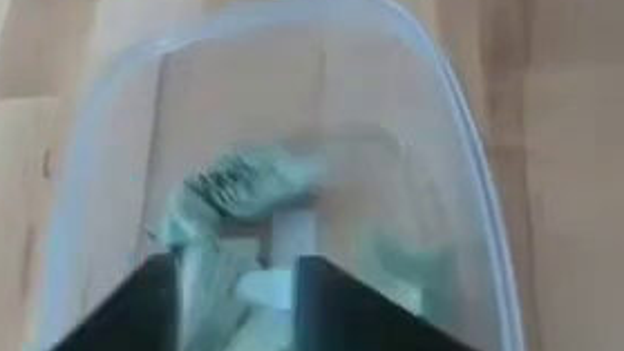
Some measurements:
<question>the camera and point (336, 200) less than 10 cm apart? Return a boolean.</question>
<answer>false</answer>
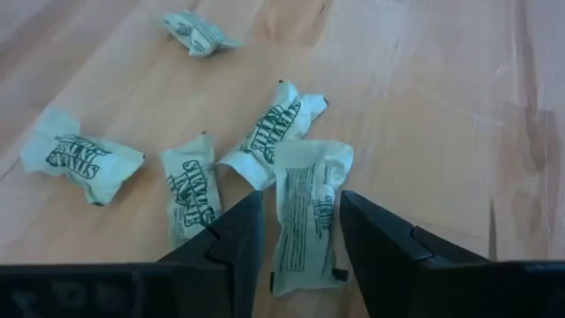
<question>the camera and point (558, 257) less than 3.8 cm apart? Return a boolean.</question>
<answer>false</answer>
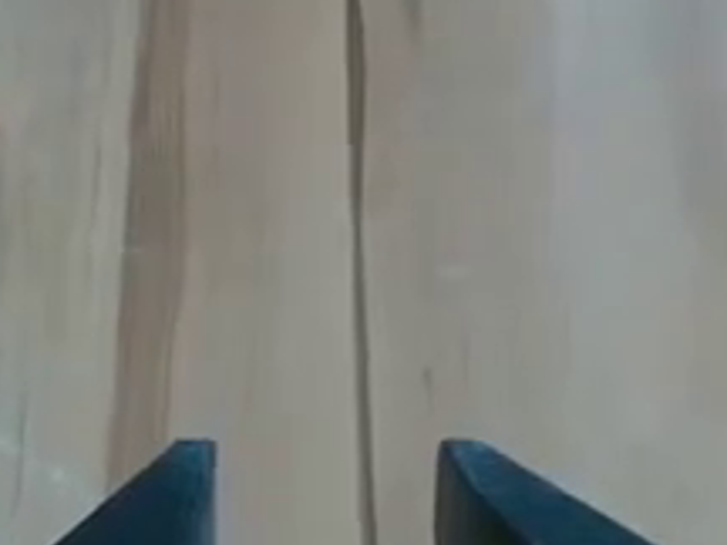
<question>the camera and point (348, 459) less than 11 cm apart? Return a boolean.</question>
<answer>false</answer>
